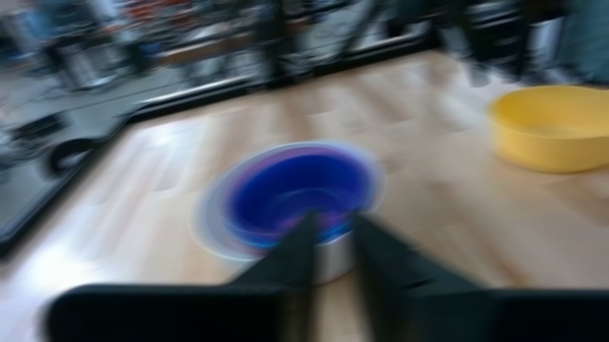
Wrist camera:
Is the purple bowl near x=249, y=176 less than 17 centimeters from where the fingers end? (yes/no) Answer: no
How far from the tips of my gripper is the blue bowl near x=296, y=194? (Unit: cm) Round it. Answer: 22 centimeters
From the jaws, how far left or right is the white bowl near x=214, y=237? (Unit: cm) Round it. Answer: left by 9 centimeters
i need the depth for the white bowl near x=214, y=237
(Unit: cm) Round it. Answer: 26 centimeters
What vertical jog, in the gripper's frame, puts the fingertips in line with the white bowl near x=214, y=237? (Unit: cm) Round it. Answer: down by 8 centimeters
